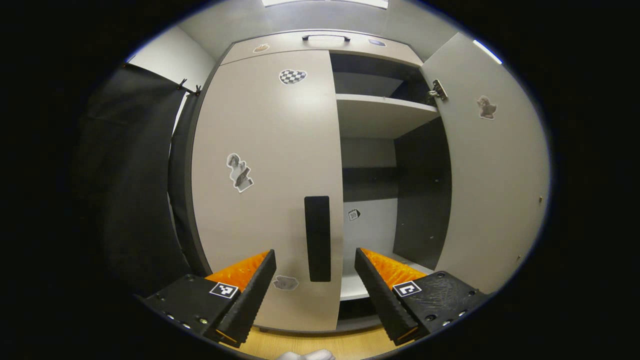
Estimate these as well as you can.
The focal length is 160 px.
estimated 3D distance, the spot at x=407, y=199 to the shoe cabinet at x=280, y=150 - 39.4 centimetres
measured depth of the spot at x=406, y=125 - 32.9 centimetres
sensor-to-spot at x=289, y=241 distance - 21.0 centimetres
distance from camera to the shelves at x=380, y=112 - 26.7 centimetres
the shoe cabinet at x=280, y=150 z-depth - 20.9 centimetres
